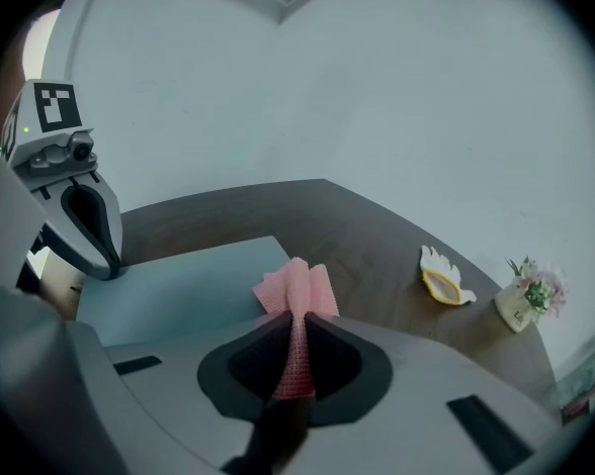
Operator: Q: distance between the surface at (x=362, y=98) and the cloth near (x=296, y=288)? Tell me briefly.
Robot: They're about 27.3 inches apart.
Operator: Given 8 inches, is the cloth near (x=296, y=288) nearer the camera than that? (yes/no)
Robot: yes
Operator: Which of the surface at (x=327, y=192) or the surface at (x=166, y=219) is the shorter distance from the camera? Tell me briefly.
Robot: The surface at (x=166, y=219).
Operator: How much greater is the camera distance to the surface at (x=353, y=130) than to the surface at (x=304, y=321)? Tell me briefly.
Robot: It's 15.8 inches farther away.
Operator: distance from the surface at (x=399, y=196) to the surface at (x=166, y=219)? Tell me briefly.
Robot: Estimated: 25.6 inches.
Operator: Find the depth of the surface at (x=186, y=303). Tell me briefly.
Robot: Around 4.2 inches.
